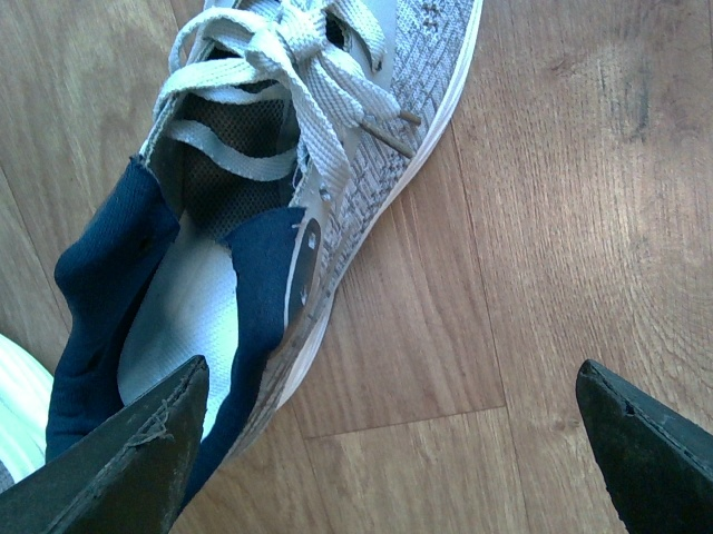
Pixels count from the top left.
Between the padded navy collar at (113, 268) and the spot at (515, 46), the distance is seventeen centimetres.
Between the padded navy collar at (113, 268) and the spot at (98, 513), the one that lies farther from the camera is the padded navy collar at (113, 268).
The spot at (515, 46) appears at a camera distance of eighteen centimetres.
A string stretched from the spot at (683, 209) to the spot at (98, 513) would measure twenty-three centimetres.
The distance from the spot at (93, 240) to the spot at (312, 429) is sixteen centimetres.
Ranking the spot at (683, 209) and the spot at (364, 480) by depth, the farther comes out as the spot at (364, 480).
